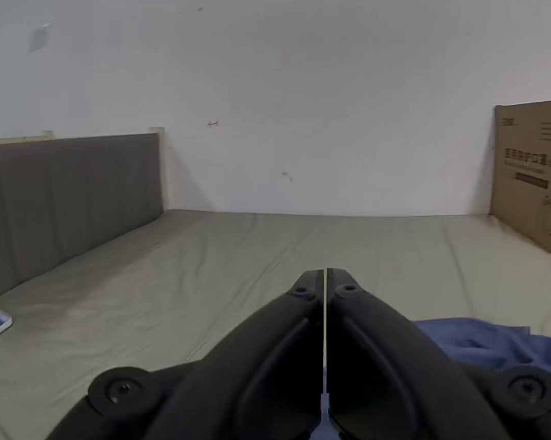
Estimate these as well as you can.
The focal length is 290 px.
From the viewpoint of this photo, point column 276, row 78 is 1.110 metres away.
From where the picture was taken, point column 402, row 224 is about 1.067 metres away.
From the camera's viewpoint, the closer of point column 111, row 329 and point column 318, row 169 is point column 111, row 329.
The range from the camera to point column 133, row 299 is 0.624 metres.
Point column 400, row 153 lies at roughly 1.108 metres from the camera.
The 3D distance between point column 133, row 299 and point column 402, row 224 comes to 0.943 metres.
